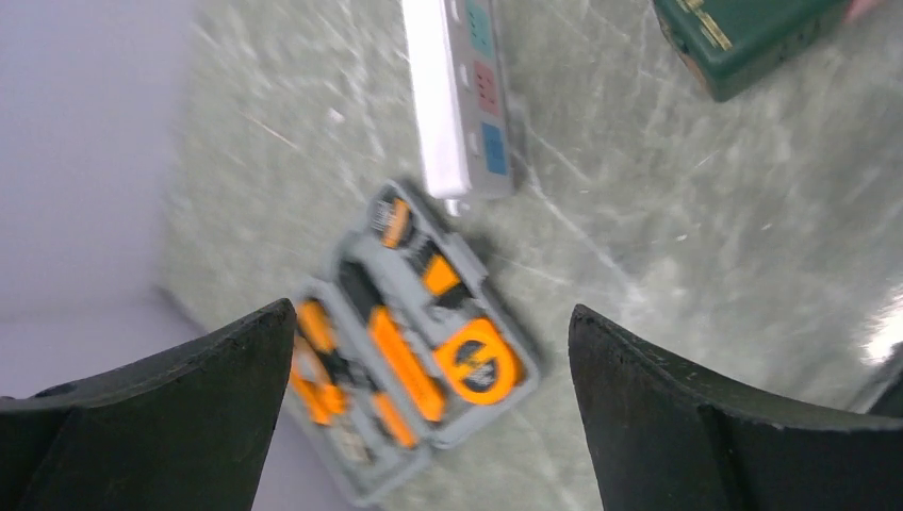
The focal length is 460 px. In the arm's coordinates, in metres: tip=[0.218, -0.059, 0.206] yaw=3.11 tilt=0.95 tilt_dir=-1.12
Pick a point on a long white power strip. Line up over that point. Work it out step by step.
Long white power strip: pixel (449, 26)
Where the gripper would land: (599, 264)
Offset right in the picture ~ -0.073 m
Offset up in the picture ~ 0.146 m
Picture right, in the arm's axes = (cos(yaw), sin(yaw)) = (cos(3.11), sin(3.11)) = (-1.000, 0.032)
Picture up, in the arm's axes = (-sin(yaw), cos(yaw)) = (-0.032, -1.000)
Move = offset right * picture right + offset up * picture up = -0.073 * (-1.000, 0.032) + 0.146 * (-0.032, -1.000) = (0.068, -0.148) m
New position = tip + move = (0.218, -0.059) + (0.068, -0.148) = (0.286, -0.207) m
Distance to move = sqrt(0.068**2 + (-0.148)**2) = 0.163 m
Lined up before the move (within 0.02 m)? 0.163 >= 0.02, so no
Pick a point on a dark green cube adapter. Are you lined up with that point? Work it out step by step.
Dark green cube adapter: pixel (735, 37)
Where the gripper would land: (599, 264)
Offset right in the picture ~ 0.077 m
Offset up in the picture ~ 0.108 m
Picture right, in the arm's axes = (cos(yaw), sin(yaw)) = (cos(3.11), sin(3.11)) = (-1.000, 0.032)
Picture up, in the arm's axes = (-sin(yaw), cos(yaw)) = (-0.032, -1.000)
Move = offset right * picture right + offset up * picture up = 0.077 * (-1.000, 0.032) + 0.108 * (-0.032, -1.000) = (-0.080, -0.106) m
New position = tip + move = (0.218, -0.059) + (-0.080, -0.106) = (0.138, -0.165) m
Distance to move = sqrt((-0.080)**2 + (-0.106)**2) = 0.133 m
Lined up (within 0.02 m)? 0.133 >= 0.02, so no
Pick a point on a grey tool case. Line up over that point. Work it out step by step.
Grey tool case: pixel (430, 316)
Where the gripper would land: (599, 264)
Offset right in the picture ~ -0.130 m
Offset up in the picture ~ -0.050 m
Picture right, in the arm's axes = (cos(yaw), sin(yaw)) = (cos(3.11), sin(3.11)) = (-1.000, 0.032)
Picture up, in the arm's axes = (-sin(yaw), cos(yaw)) = (-0.032, -1.000)
Move = offset right * picture right + offset up * picture up = -0.130 * (-1.000, 0.032) + (-0.050) * (-0.032, -1.000) = (0.132, 0.046) m
New position = tip + move = (0.218, -0.059) + (0.132, 0.046) = (0.350, -0.013) m
Distance to move = sqrt(0.132**2 + 0.046**2) = 0.140 m
Lined up before the move (within 0.02 m)? 0.140 >= 0.02, so no
